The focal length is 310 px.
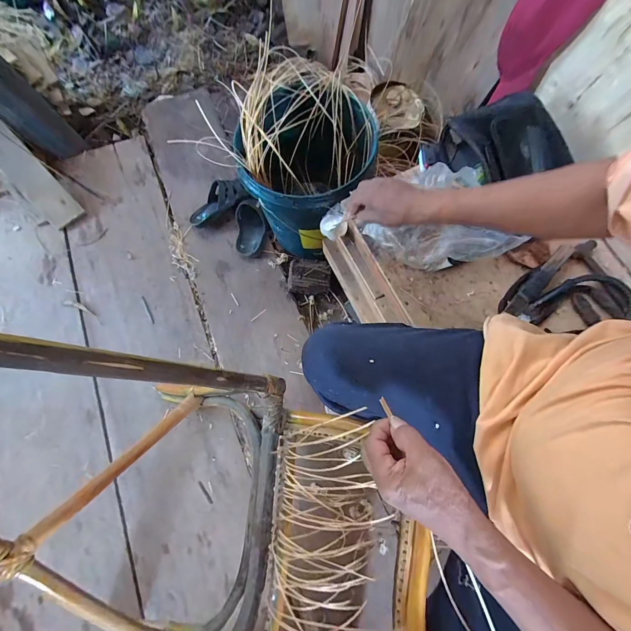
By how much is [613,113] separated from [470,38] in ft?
1.414

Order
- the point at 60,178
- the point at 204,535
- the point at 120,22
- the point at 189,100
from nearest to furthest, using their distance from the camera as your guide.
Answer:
the point at 204,535
the point at 60,178
the point at 189,100
the point at 120,22

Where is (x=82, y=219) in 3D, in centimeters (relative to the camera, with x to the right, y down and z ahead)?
(-72.9, -29.9, 96.1)

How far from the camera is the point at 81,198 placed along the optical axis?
0.988 metres

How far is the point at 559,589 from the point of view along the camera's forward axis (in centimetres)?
24.9

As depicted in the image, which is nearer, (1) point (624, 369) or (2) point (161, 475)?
(1) point (624, 369)

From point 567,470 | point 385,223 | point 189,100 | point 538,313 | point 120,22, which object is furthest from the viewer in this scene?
point 120,22

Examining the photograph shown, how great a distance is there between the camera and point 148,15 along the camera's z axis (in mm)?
1468

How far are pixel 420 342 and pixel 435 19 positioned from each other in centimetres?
99.1

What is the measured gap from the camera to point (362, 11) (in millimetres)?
1118

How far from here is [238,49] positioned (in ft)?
4.502

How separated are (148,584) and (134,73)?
6.242 ft

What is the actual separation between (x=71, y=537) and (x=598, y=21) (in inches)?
56.66

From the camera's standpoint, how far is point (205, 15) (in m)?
1.408

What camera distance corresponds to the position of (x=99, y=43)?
145.7 centimetres

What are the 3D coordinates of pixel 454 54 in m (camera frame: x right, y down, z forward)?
(0.359, -0.677, 0.795)

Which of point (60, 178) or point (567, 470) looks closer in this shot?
point (567, 470)

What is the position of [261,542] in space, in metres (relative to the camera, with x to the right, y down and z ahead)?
(-0.094, 0.398, 0.538)

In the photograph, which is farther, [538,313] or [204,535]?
[204,535]

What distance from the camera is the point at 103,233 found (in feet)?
3.108

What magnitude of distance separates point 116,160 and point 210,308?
644 mm

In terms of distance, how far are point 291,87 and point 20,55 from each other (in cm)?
99.7

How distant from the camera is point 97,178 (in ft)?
3.328
